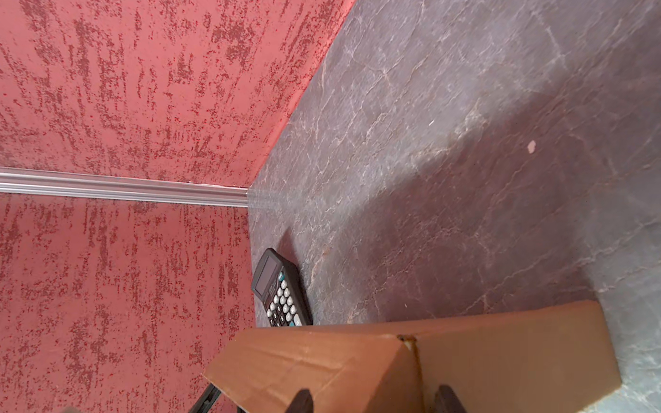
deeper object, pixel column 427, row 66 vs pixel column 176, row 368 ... Pixel column 176, row 368.
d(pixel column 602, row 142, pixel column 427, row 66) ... 17 cm.
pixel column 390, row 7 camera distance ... 35 cm.
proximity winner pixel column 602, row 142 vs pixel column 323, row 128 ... Pixel column 602, row 142.
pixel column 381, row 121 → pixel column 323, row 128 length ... 14 cm.
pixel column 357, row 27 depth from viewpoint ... 40 cm.
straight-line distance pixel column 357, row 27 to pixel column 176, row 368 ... 68 cm.
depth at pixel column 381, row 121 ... 35 cm.
